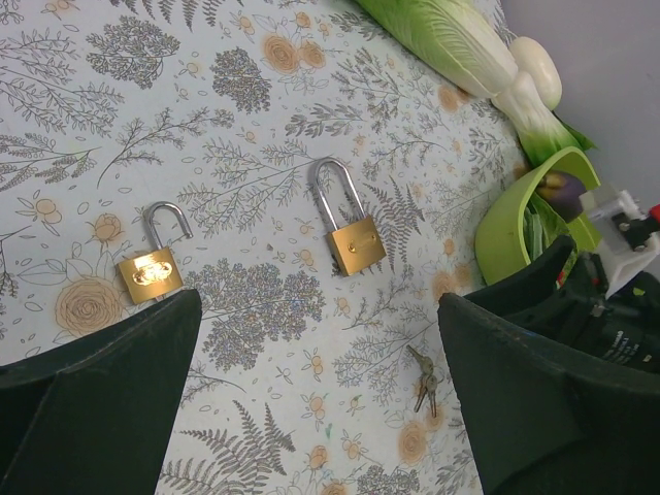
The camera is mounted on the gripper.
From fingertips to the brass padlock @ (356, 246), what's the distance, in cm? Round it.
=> 25 cm
